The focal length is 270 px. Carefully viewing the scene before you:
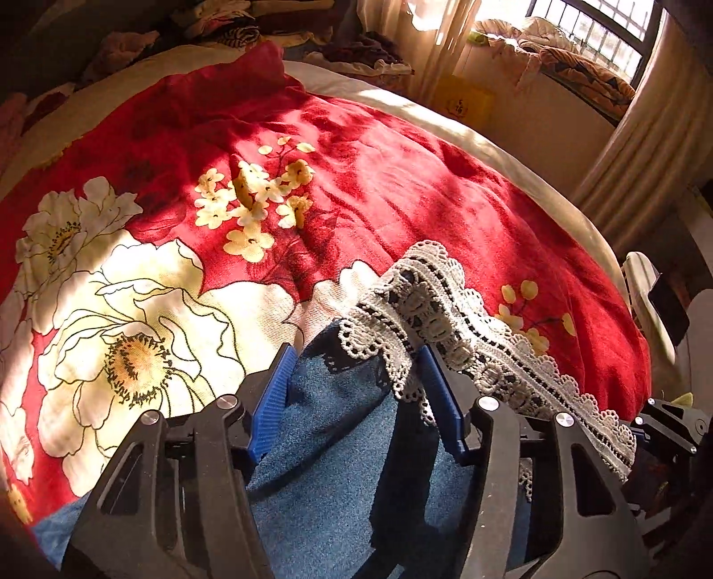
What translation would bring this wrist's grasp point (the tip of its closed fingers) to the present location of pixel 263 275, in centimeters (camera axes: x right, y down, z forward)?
(-4.8, -4.0, 0.9)

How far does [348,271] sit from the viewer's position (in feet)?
0.444

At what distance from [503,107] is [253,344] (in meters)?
1.551

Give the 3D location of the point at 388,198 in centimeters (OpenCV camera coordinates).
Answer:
(2.1, -5.5, 17.1)

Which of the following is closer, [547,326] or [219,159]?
[547,326]

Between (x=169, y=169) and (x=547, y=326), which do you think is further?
(x=169, y=169)

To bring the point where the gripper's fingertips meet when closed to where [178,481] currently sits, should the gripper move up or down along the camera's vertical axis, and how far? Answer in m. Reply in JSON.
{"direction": "down", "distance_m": 0.018}

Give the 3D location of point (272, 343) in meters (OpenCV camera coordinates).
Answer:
(-0.037, 0.026, 0.115)

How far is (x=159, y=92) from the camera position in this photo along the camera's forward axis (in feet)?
0.622

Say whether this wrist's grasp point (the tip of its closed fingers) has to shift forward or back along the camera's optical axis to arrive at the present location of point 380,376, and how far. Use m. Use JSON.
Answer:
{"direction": "back", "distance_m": 0.037}

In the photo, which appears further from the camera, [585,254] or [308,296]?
[585,254]

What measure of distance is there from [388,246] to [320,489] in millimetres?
121

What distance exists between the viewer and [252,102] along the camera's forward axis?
25.5 cm

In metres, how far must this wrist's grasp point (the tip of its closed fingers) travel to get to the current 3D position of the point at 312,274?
0.046

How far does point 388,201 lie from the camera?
6.67 inches

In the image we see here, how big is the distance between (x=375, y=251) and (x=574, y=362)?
0.144 metres

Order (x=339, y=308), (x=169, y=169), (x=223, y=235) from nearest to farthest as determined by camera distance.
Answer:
(x=339, y=308) → (x=223, y=235) → (x=169, y=169)

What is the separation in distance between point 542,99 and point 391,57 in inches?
30.80

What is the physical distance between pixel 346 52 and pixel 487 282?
1.418m

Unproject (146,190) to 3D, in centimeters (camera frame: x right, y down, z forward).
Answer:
(-16.9, -7.6, 16.4)

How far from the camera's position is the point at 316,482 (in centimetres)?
7.8

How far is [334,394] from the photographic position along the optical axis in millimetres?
88

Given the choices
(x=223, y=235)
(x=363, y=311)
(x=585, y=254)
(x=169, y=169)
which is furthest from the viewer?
(x=585, y=254)

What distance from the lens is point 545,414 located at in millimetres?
97

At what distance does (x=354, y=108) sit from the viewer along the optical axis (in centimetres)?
28.1

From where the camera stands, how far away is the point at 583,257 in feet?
0.654

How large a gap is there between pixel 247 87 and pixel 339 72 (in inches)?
41.89
